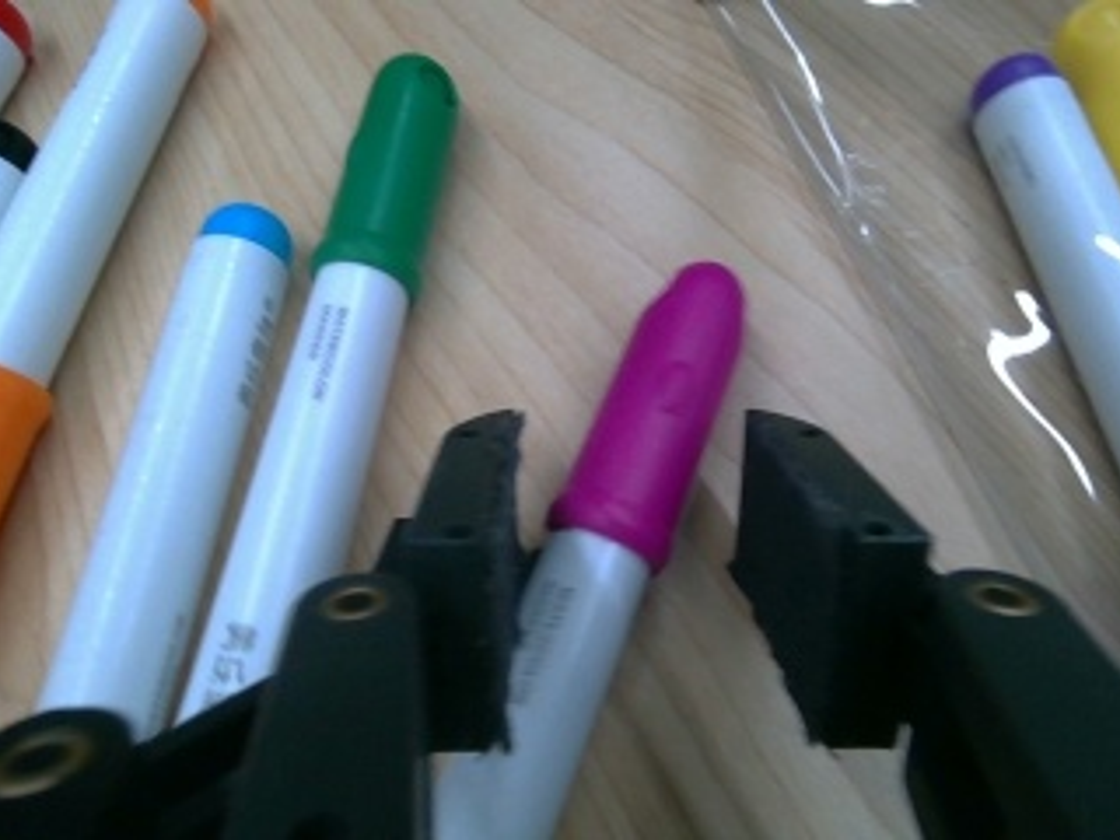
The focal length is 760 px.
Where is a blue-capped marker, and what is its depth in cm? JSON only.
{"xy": [131, 621], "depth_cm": 9.4}
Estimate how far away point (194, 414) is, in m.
0.105
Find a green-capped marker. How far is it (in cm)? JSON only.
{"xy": [404, 134], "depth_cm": 12.4}
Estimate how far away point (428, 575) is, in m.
0.067
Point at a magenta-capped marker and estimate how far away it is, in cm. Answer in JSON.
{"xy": [621, 498], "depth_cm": 10.2}
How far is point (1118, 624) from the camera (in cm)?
10.6
